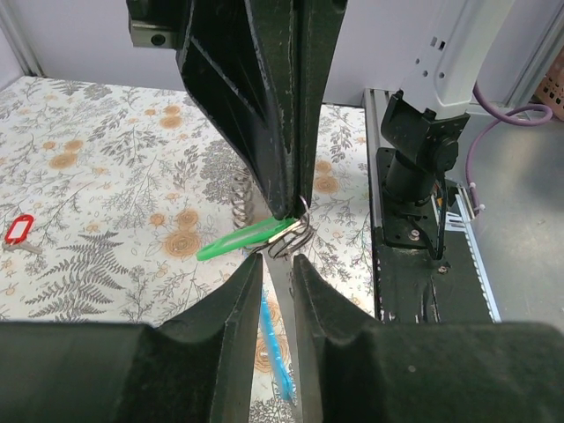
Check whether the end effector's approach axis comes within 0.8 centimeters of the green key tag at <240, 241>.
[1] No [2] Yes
1
